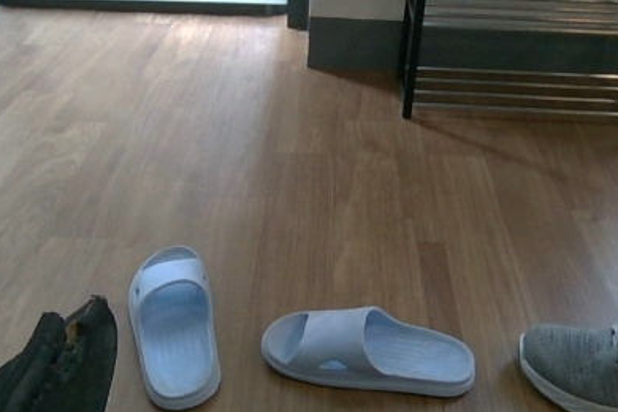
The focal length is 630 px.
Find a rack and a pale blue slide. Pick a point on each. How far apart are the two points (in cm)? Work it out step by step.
Rack: pixel (598, 97), depth: about 133.7 cm
Pale blue slide: pixel (358, 347), depth: about 67.3 cm
Offset across the image: about 66.5 cm
Depth offset = 133.7 - 67.3 = 66.4 cm
Distance = sqrt(offset across the image^2 + depth offset^2) = sqrt(66.5^2 + 66.4^2) = 94.0 cm
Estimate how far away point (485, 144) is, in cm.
114.9
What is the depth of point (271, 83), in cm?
137.9
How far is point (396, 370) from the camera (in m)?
0.68
